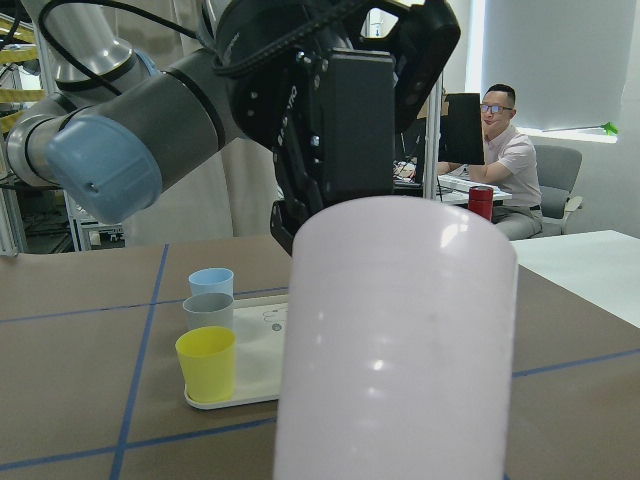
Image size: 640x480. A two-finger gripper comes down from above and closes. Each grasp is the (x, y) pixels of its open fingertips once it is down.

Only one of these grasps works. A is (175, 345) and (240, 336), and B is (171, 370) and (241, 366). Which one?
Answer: B

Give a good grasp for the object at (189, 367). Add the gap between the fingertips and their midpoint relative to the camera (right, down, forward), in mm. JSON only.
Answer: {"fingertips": [[172, 372], [243, 361]], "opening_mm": 90, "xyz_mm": [-145, 165, 596]}

